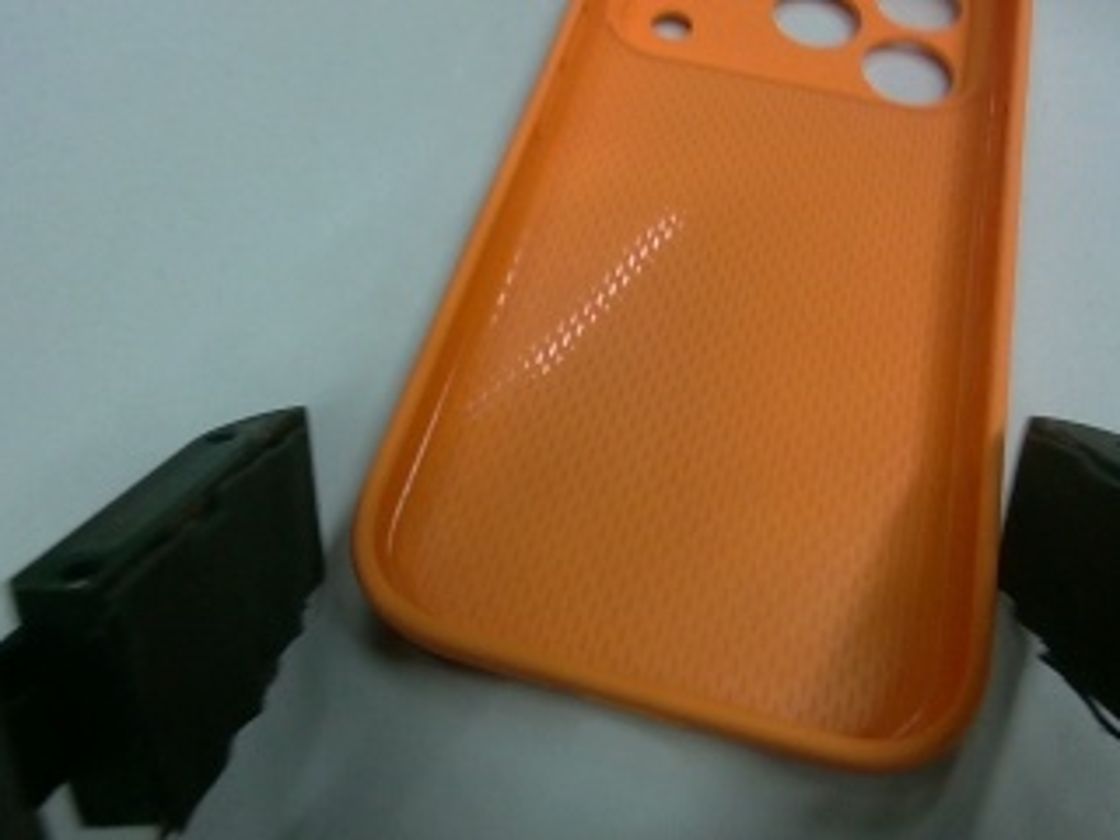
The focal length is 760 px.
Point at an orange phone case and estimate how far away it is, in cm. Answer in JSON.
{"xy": [677, 516], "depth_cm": 9.9}
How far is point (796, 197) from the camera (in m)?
0.123
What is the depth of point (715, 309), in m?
0.113
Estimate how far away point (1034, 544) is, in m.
0.081
